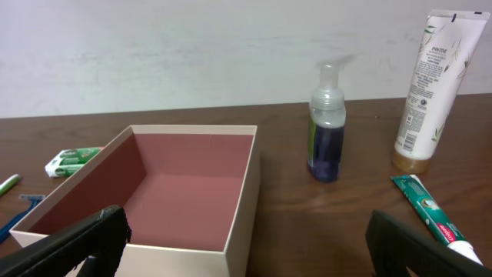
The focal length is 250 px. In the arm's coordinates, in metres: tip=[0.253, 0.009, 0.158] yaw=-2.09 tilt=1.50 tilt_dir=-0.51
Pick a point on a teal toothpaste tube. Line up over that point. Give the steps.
Teal toothpaste tube: at (443, 229)
Going straight down, the gripper lands: below the image
Offset right in the image: about 0.188 m
Offset up in the image: about 0.113 m
Image right, in the arm's axes = (cos(yaw), sin(yaw)) = (cos(-2.09), sin(-2.09)) = (-0.496, -0.868)
Image up, in the arm's axes = (-sin(yaw), cos(yaw)) = (0.868, -0.496)
Move = offset right * image right + offset up * image up = 0.188 * (-0.496, -0.868) + 0.113 * (0.868, -0.496) = (0.005, -0.219) m
Target = tip + move = (0.253, 0.009) + (0.005, -0.219) = (0.258, -0.210) m
Distance to move = sqrt(0.005^2 + (-0.219)^2) = 0.219 m
Lined up to begin with (within 0.02 m)? 0.219 >= 0.02, so no
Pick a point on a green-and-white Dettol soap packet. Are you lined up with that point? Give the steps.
Green-and-white Dettol soap packet: at (71, 160)
Going straight down, the gripper lands: below the image
Offset right in the image: about -0.305 m
Offset up in the image: about 0.272 m
Image right, in the arm's axes = (cos(yaw), sin(yaw)) = (cos(-2.09), sin(-2.09)) = (-0.496, -0.868)
Image up, in the arm's axes = (-sin(yaw), cos(yaw)) = (0.868, -0.496)
Move = offset right * image right + offset up * image up = -0.305 * (-0.496, -0.868) + 0.272 * (0.868, -0.496) = (0.387, 0.130) m
Target = tip + move = (0.253, 0.009) + (0.387, 0.130) = (0.640, 0.139) m
Distance to move = sqrt(0.387^2 + 0.130^2) = 0.408 m
Lined up (within 0.02 m)? 0.408 >= 0.02, so no
